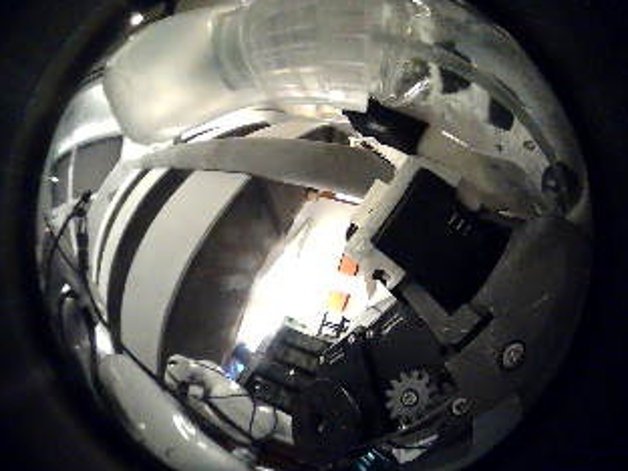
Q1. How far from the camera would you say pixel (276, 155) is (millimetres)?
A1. Maybe 1976 mm.

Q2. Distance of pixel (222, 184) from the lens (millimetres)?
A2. The camera is 1827 mm from pixel (222, 184).

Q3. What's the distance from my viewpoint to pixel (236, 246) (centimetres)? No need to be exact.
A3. Approximately 205 cm.

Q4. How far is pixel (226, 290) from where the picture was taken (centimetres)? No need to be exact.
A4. About 205 cm.

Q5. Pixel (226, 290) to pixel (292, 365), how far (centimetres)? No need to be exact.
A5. Roughly 219 cm.

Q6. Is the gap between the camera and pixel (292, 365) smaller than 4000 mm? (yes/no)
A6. Yes.

